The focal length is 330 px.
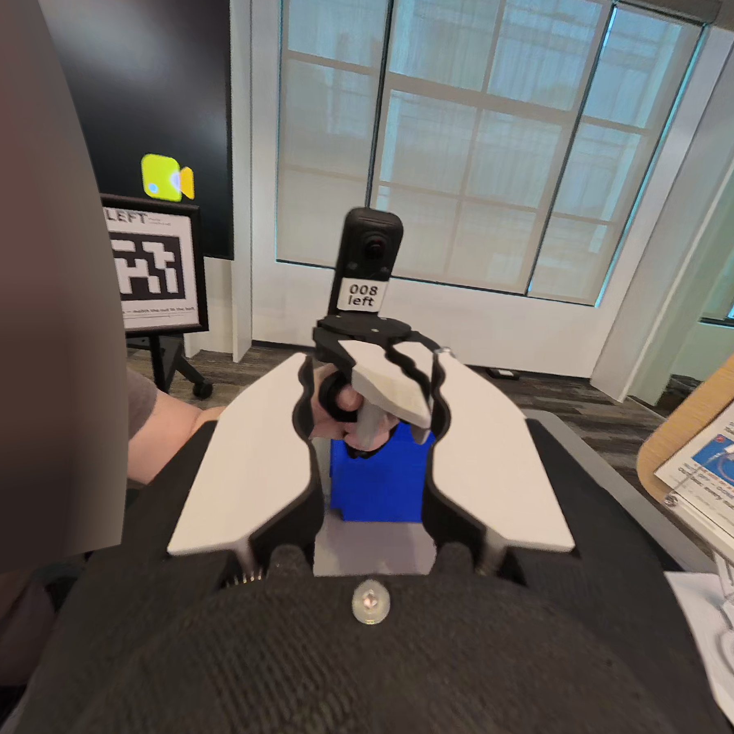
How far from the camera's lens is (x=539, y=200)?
2.738m

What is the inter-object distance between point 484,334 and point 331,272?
1.518 metres

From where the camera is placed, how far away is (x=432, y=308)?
116.90 inches

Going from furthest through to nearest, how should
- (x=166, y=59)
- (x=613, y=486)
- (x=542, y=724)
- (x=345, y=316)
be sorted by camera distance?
(x=166, y=59), (x=613, y=486), (x=345, y=316), (x=542, y=724)

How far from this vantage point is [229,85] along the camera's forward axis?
3.749ft

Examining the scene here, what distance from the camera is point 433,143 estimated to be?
2.561 m

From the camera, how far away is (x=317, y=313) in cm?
292.5

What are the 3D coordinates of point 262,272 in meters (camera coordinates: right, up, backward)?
(-0.870, 0.789, -2.794)

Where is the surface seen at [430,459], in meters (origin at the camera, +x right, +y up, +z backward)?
(0.015, -0.022, -0.079)

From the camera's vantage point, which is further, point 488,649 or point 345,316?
point 345,316

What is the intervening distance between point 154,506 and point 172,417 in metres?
0.382

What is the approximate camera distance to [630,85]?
2.470 metres

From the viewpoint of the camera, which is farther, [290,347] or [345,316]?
[290,347]

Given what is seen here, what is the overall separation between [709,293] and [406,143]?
271.8 centimetres

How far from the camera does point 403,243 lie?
2.814 m

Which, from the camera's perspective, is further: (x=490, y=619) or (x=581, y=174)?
(x=581, y=174)

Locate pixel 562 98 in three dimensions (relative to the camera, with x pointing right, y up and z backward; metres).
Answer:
(1.481, 2.030, -2.483)

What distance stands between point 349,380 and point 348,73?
302.5 cm

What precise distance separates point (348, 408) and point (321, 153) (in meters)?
2.890

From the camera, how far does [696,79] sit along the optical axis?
2.405 meters

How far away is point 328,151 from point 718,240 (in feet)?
10.381

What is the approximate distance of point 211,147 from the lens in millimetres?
1197

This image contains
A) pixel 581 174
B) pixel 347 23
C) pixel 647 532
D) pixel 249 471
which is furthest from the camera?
pixel 581 174
